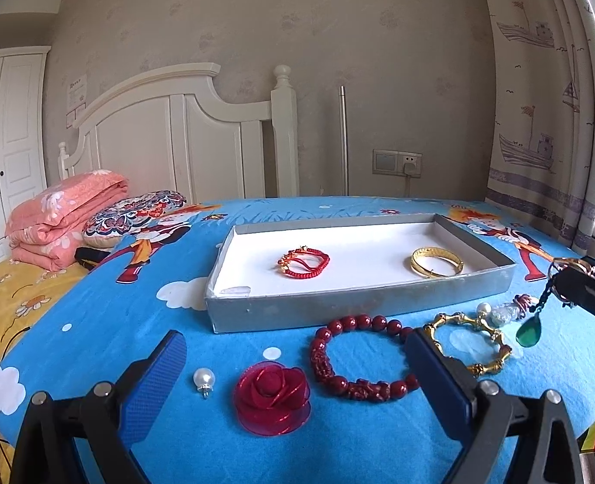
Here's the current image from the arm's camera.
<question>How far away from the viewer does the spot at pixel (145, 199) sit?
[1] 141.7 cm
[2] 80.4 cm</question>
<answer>2</answer>
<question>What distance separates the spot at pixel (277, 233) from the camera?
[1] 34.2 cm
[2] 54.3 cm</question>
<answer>1</answer>
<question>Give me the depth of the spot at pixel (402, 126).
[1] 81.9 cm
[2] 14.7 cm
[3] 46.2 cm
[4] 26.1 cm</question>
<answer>1</answer>
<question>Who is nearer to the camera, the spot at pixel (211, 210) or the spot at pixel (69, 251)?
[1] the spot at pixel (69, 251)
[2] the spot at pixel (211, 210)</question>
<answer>2</answer>
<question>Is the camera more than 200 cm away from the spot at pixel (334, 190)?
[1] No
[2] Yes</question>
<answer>1</answer>
